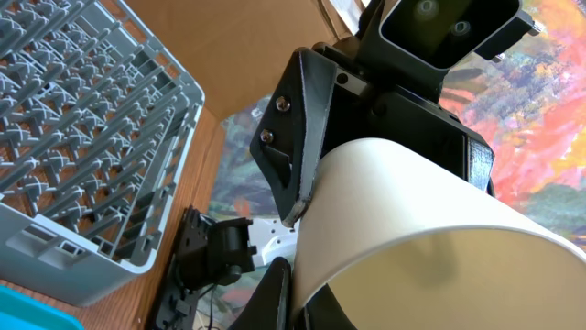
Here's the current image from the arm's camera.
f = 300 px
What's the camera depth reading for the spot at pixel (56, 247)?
approximately 30.3 centimetres
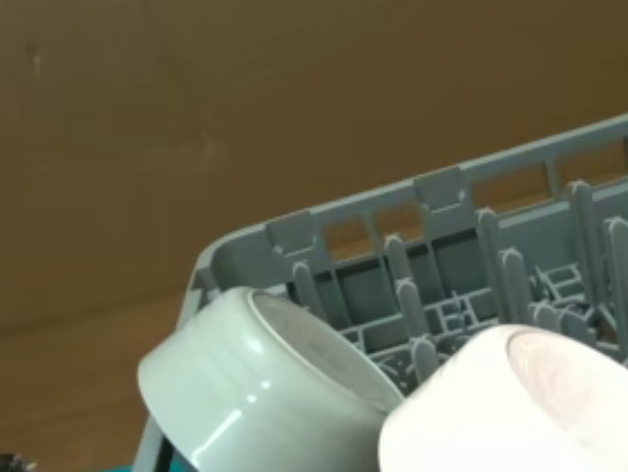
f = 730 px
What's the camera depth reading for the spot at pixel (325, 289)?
approximately 44.8 centimetres
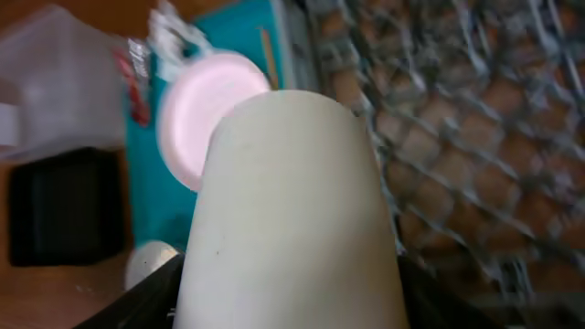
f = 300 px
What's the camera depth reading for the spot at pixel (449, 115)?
approximately 28.3 centimetres
